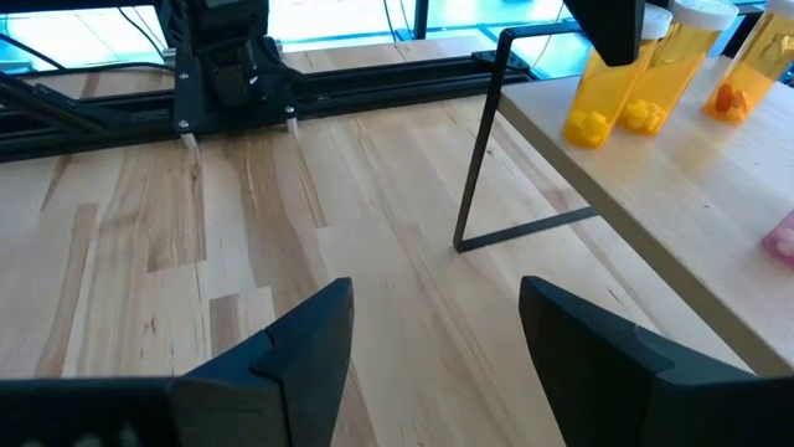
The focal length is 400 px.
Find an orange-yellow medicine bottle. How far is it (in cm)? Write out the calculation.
Location: (608, 81)
Endpoints: (590, 59), (633, 83)
Size in pixels = sqrt((633 - 590)^2 + (83 - 59)^2) = 49 px
Physical size: about 2.3 cm
Depth = focal length * physical size / size in pixels = 400 * 2.3 / 49 = 18.8 cm
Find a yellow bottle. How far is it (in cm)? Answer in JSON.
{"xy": [762, 61], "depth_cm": 20.8}
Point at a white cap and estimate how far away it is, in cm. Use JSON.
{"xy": [654, 19], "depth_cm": 16.1}
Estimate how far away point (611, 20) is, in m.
0.162
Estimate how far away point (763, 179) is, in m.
0.193
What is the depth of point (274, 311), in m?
0.292
